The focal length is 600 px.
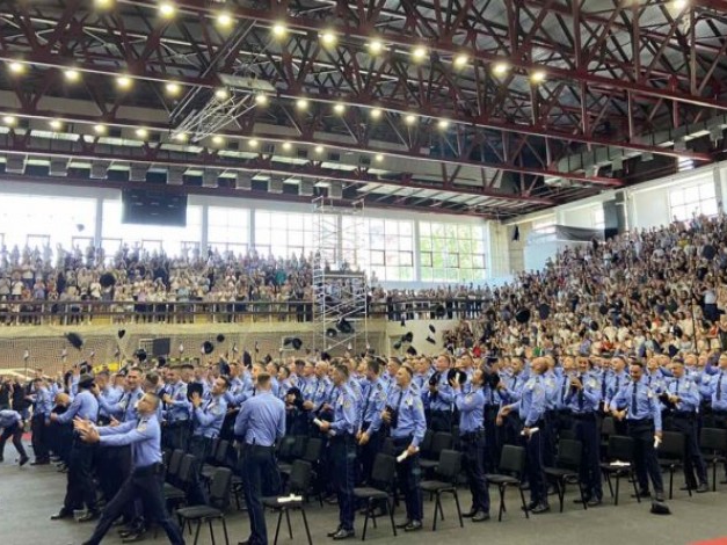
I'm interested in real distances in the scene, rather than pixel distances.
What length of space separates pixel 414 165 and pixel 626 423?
1888 centimetres

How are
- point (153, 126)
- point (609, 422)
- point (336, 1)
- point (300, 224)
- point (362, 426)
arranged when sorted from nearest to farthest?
point (362, 426) < point (609, 422) < point (336, 1) < point (153, 126) < point (300, 224)

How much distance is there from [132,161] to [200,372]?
43.0 feet

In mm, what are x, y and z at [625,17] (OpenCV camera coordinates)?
(7169, -6962, 16524)

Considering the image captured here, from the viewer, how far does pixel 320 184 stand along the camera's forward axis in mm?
27939

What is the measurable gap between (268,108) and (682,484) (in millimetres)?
18515

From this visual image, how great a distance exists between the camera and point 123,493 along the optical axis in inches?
225

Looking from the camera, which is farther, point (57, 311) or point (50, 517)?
point (57, 311)

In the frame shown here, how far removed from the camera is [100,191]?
86.7 feet

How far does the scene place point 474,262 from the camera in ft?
114

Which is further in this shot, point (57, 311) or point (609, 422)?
point (57, 311)

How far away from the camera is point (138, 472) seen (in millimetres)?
5776

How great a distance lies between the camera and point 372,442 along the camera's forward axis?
800cm

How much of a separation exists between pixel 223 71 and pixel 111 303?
927cm

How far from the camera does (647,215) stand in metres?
28.3

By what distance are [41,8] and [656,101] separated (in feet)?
69.8

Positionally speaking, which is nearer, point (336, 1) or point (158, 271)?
point (336, 1)

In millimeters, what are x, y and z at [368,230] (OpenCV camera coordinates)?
(248, -2254, 32187)

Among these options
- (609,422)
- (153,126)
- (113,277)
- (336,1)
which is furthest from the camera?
(113,277)

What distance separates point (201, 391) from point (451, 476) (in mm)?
4074

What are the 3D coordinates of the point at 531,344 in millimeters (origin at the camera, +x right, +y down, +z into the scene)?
(6121, 2638, 21994)

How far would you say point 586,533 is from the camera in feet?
22.1

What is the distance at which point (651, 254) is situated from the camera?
2288 centimetres
